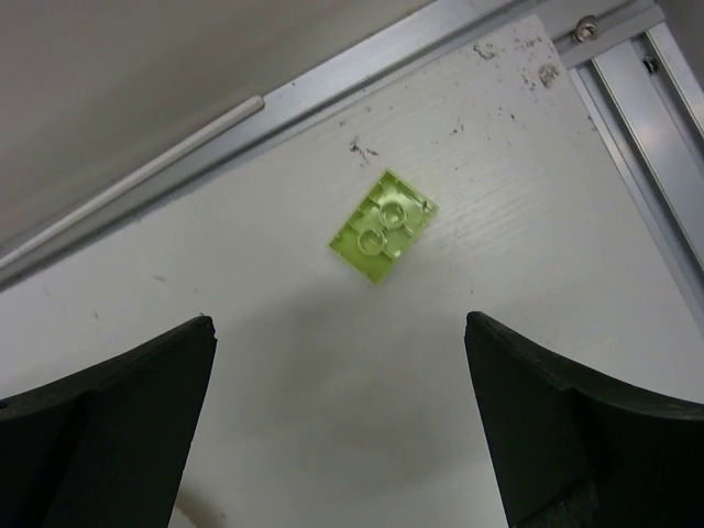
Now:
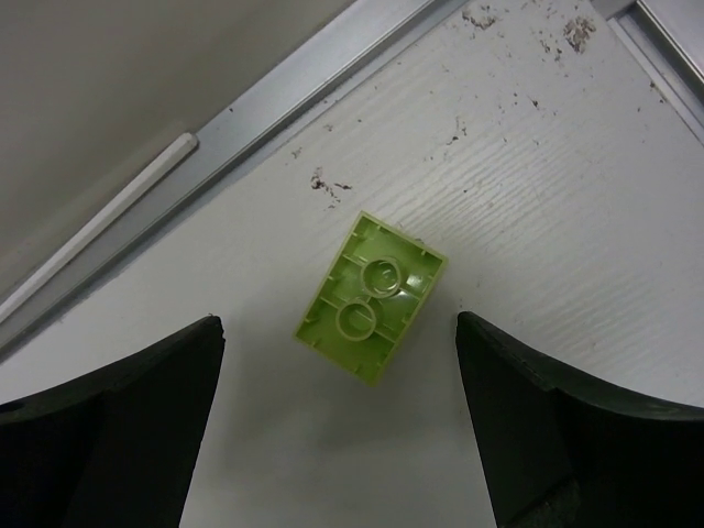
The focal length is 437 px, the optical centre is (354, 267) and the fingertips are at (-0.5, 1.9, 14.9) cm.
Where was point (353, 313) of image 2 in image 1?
[367, 240]
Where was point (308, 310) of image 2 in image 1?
[339, 230]
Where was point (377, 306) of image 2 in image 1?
[386, 234]
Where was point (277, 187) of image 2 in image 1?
[324, 145]
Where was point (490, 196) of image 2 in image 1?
[472, 174]
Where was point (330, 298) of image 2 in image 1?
[355, 225]
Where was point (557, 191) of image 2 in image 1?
[517, 178]
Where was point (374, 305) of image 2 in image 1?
[384, 232]
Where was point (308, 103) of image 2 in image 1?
[352, 89]
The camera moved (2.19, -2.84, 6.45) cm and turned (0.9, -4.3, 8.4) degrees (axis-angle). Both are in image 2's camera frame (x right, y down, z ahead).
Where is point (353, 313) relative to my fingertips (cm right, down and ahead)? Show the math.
Same point in image 1: (367, 240)
Lens distortion: small
Without the rotation = (367, 240) rotated by (-0.9, 4.3, -8.4) degrees = (396, 243)
Shift in y = 243 − 313 = -70 px
Pixels from centre = 243 − 267 = -24 px
Depth = (focal length × move down − pixels from centre × move ahead) ÷ shift = (437 × (-2.84) − (-24) × 6.45) ÷ (-70) = (-1241.08 − (-154.8)) ÷ (-70) = -1086.28 ÷ (-70) = 15.5 cm
Right of the camera = (x − centre x) × depth ÷ focal length = (353 − 354) × 15.5 ÷ 437 = 0.0 cm
Down from the camera = (y − centre y) × depth ÷ focal length = (313 − 267) × 15.5 ÷ 437 = 1.6 cm
Offset = (right, down, depth) − fingertips = (0.0, 1.6, 15.5) − (-0.5, 1.9, 14.9) = (0.5, -0.3, 0.6) cm
Would closing now pinch that exact spot? maybe
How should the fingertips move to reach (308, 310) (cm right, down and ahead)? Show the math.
Same point in image 1: (339, 230)
Lens distortion: small
Without the rotation = (339, 230) rotated by (-0.9, 4.3, -8.4) degrees = (367, 237)
Shift in y = 237 − 310 = -73 px
Pixels from centre = 237 − 267 = -30 px
Depth = (focal length × move down − pixels from centre × move ahead) ÷ shift = (437 × (-2.84) − (-30) × 6.45) ÷ (-73) = (-1241.08 − (-193.5)) ÷ (-73) = -1047.58 ÷ (-73) = 14.4 cm
Right of the camera = (x − centre x) × depth ÷ focal length = (308 − 354) × 14.4 ÷ 437 = -1.5 cm
Down from the camera = (y − centre y) × depth ÷ focal length = (310 − 267) × 14.4 ÷ 437 = 1.4 cm
Offset = (right, down, depth) − fingertips = (-1.5, 1.4, 14.4) − (-0.5, 1.9, 14.9) = (-1.0, -0.5, -0.5) cm
Would closing now pinch that exact spot? yes
